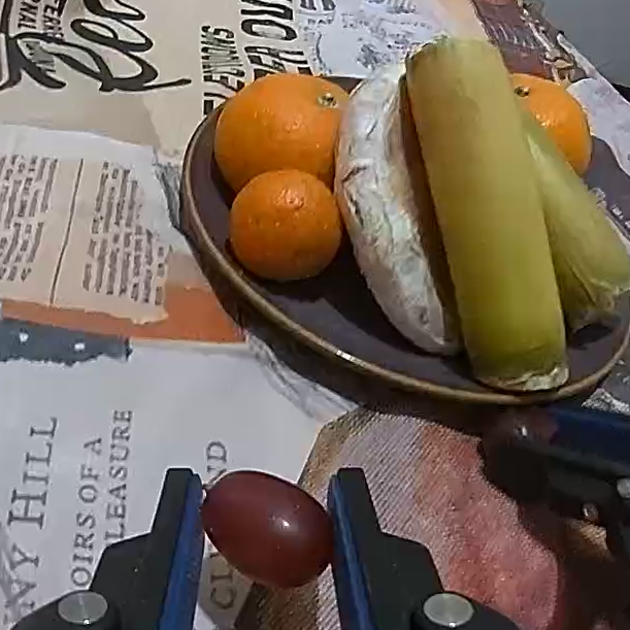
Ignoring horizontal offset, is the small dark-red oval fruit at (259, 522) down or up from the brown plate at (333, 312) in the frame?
down

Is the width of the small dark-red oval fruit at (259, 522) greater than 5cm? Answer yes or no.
no

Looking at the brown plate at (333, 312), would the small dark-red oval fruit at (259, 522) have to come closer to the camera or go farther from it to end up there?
farther

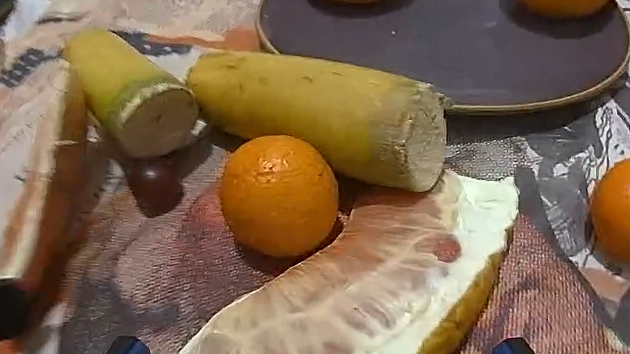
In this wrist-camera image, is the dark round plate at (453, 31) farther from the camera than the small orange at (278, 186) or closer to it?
farther

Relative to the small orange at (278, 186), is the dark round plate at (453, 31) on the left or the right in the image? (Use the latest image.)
right

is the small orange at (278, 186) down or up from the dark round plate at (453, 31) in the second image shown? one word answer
down

